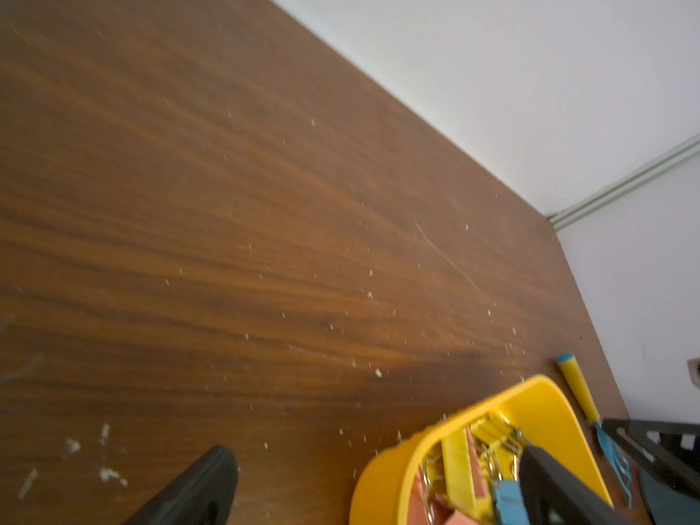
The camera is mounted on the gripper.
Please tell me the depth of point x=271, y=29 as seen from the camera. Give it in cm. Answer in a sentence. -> Measured from the camera, point x=271, y=29 is 36.8 cm away.
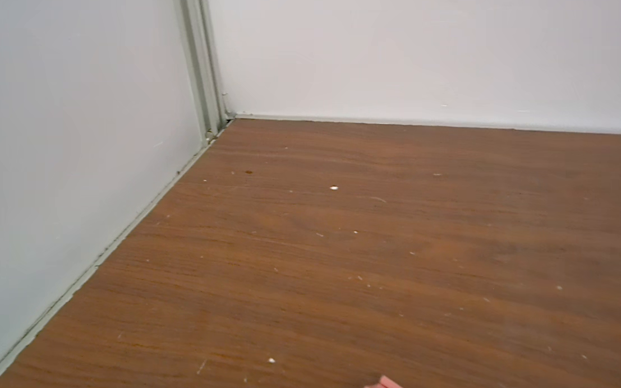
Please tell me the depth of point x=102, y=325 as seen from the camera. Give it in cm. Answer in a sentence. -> Measured from the camera, point x=102, y=325 is 24.4 cm away.
